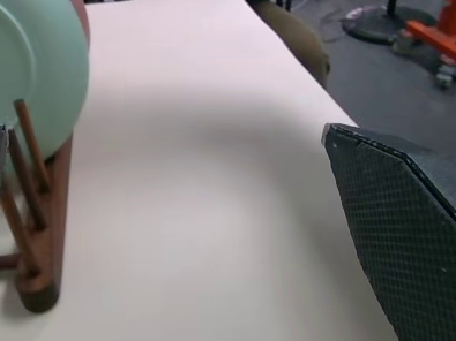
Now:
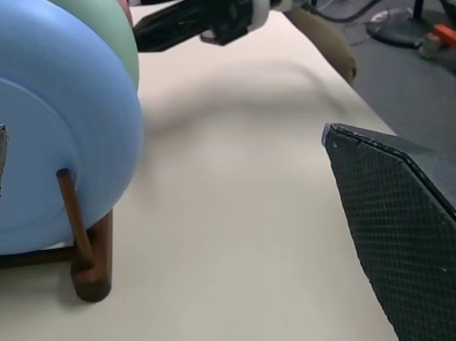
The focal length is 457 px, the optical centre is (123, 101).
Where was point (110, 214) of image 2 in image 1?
[63, 217]
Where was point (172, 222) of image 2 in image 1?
[128, 225]
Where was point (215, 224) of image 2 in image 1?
[172, 225]
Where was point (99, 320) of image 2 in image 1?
[45, 332]
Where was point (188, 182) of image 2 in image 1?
[147, 182]
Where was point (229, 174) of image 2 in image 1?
[189, 173]
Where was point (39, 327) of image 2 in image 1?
out of view
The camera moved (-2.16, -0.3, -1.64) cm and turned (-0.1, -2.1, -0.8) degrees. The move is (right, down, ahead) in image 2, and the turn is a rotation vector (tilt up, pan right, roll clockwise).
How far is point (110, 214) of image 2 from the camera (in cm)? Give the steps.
Match in image 1: (63, 217)
Lens distortion: small
With the camera's turn undone = (63, 217) rotated by (0.1, 2.1, 0.8) degrees = (78, 215)
Shift in x = 78 − 110 = -32 px
Pixels from centre = 78 − 123 = -45 px
Depth = (focal length × move right − pixels from centre × move ahead) ÷ shift = (457 × (-2.16) − (-45) × (-1.64)) ÷ (-32) = (-987.12 − 73.8) ÷ (-32) = -1060.92 ÷ (-32) = 33.2 cm
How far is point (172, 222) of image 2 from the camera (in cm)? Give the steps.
Match in image 1: (128, 225)
Lens distortion: small
With the camera's turn undone = (128, 225) rotated by (0.1, 2.1, 0.8) degrees = (143, 224)
Shift in x = 143 − 172 = -29 px
Pixels from centre = 143 − 123 = 20 px
Depth = (focal length × move right − pixels from centre × move ahead) ÷ shift = (457 × (-2.16) − 20 × (-1.64)) ÷ (-29) = (-987.12 − (-32.8)) ÷ (-29) = -954.32 ÷ (-29) = 32.9 cm
